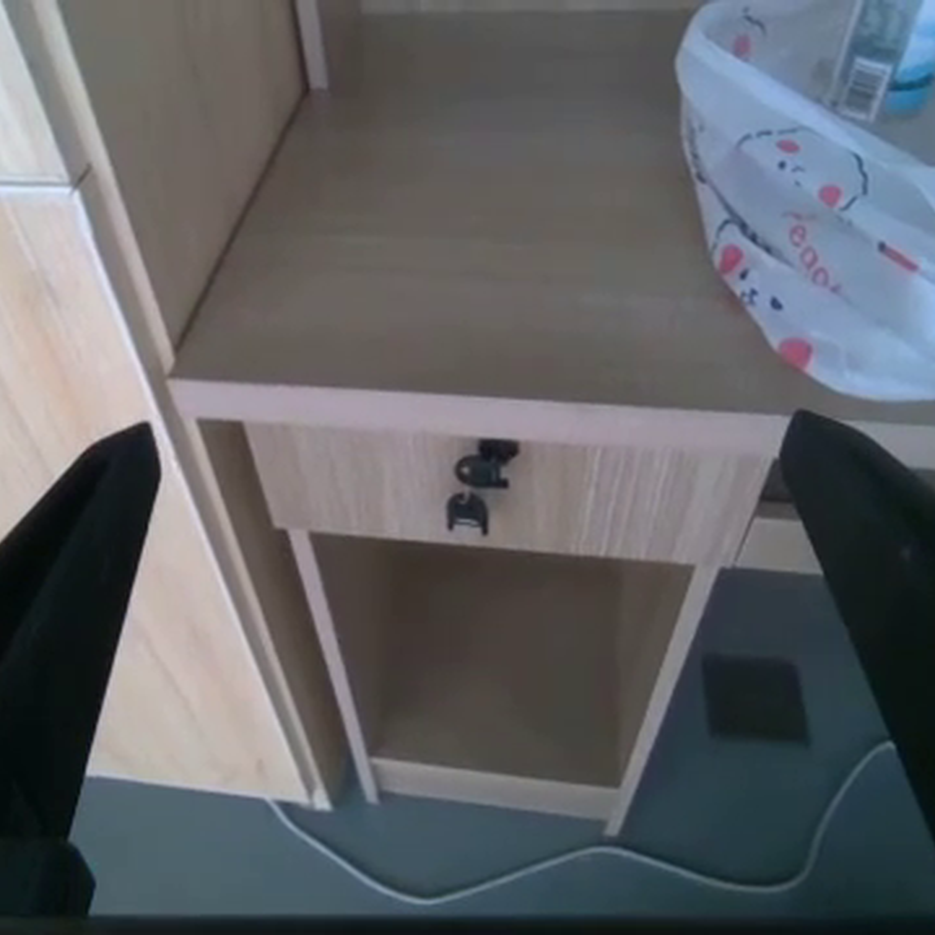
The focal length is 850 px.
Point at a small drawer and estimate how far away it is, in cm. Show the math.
Location: (650, 505)
Endpoints: (260, 476), (752, 511)
Size in pixels = √((752 - 260)² + (511 - 476)²) = 493 px
True size ≈ 28.8 cm
Distance from the camera = focal length · true size / size in pixels = 850 · 28.8 / 493 = 49.7 cm
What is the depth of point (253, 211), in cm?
54.5
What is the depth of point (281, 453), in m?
0.50
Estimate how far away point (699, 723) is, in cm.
101.8
